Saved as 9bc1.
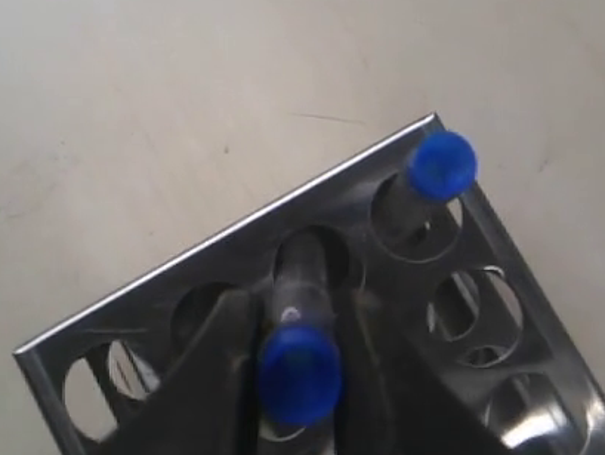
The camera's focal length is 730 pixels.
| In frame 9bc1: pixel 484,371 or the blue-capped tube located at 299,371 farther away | pixel 484,371 |
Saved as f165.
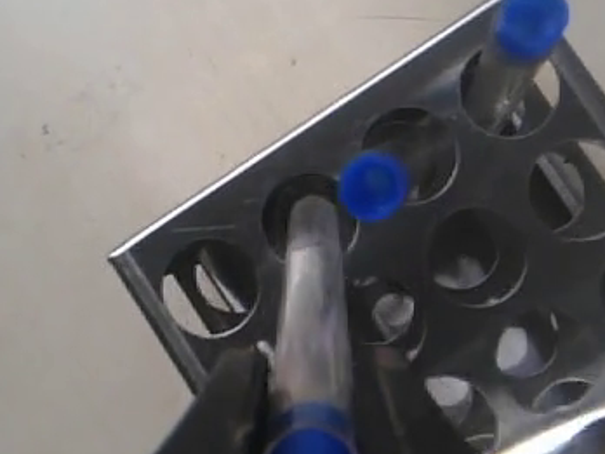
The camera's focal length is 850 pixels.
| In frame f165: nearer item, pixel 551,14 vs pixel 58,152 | pixel 551,14 |
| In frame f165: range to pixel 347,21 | 258 mm |
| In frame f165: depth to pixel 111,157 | 264 mm |
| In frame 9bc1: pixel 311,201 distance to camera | 160 mm |
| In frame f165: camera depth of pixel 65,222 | 266 mm |
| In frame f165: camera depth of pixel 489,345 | 182 mm |
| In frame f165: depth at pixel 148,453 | 266 mm |
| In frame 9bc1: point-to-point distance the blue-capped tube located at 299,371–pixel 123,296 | 63 mm |
